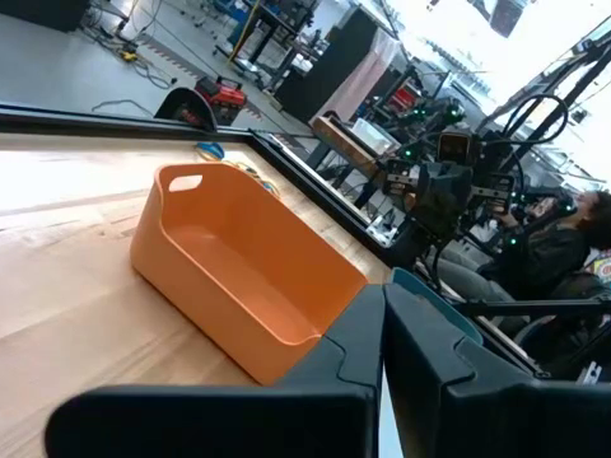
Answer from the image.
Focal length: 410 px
Measure the gap from the fingertips to the orange basket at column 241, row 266. Answer: 34.4 centimeters
